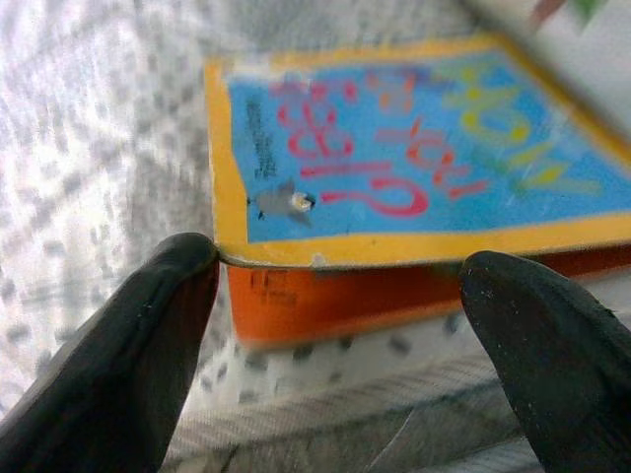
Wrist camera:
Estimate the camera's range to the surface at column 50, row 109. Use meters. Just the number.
0.210

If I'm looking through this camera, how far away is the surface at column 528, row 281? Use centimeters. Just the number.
7.6

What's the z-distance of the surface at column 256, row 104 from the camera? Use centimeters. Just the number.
17.2

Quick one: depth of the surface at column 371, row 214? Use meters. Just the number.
0.127

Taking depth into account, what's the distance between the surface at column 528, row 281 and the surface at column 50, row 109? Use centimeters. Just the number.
23.7

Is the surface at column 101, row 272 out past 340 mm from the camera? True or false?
false

